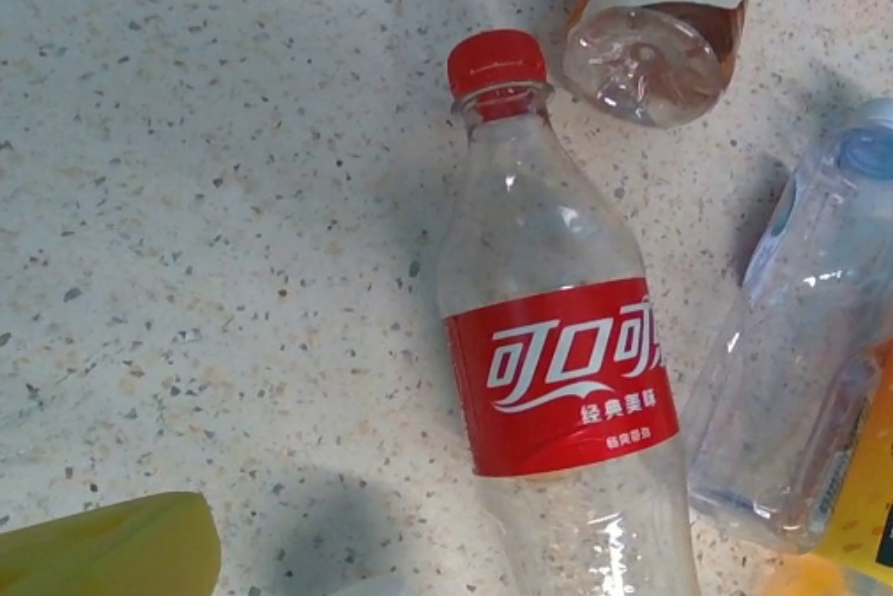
Query: Swinging the camera right or left would put the brown-label bottle at [655, 29] closer to the centre of view. Which is it?
Result: Right.
Query: If the picture loses rows of pixels from its bottom, does the brown-label bottle at [655, 29] outlast the red-label cola bottle at [543, 290]?
Result: Yes.
